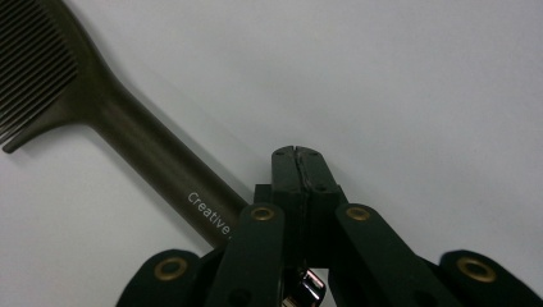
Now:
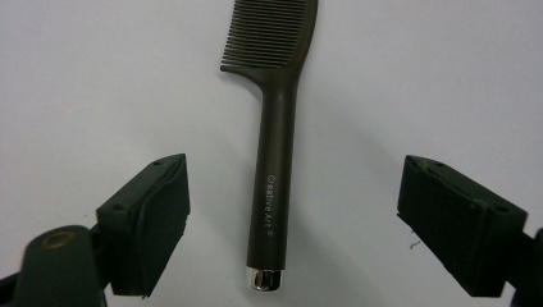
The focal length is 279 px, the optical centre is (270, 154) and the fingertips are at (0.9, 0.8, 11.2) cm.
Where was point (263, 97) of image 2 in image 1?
[92, 128]
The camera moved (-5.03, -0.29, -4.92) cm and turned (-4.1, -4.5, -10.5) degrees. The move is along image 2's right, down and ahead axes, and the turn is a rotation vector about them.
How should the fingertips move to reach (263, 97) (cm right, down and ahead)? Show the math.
Match in image 1: (92, 128)
Lens distortion: small
Without the rotation = (92, 128) rotated by (4.1, 4.5, 10.5) degrees = (128, 80)
Shift in x = 128 - 263 = -135 px
Pixels from centre = 128 - 270 = -142 px
Depth = (focal length * move right - pixels from centre * move ahead) / shift = (279 * (-5.03) - (-142) * (-4.92)) / (-135) = (-1403.37 - 698.64) / (-135) = -2102.01 / (-135) = 15.6 cm
Right of the camera = (x - centre x) * depth / focal length = (263 - 270) * 15.6 / 279 = -0.4 cm
Down from the camera = (y - centre y) * depth / focal length = (97 - 154) * 15.6 / 279 = -3.2 cm
From the fingertips = (right, down, depth) - fingertips = (-0.4, -3.2, 15.6) - (0.9, 0.8, 11.2) = (-1.3, -4.0, 4.4) cm
Between the fingers? no
